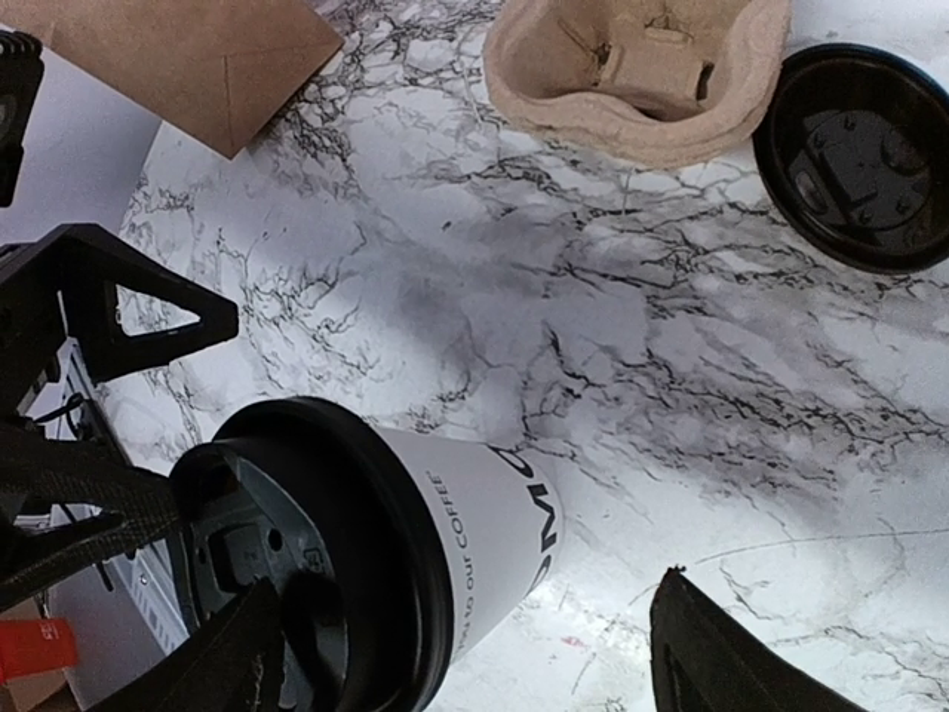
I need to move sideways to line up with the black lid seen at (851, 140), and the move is 5.7 inches right.
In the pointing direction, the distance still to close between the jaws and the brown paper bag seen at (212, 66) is 10.1 inches.
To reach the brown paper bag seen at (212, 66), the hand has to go left.
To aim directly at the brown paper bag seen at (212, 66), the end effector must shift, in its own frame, up.
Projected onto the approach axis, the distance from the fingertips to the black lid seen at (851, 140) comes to 3.9 inches.
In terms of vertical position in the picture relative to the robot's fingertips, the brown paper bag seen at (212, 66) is further up.
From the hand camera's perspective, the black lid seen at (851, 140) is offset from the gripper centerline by 3.8 inches up.
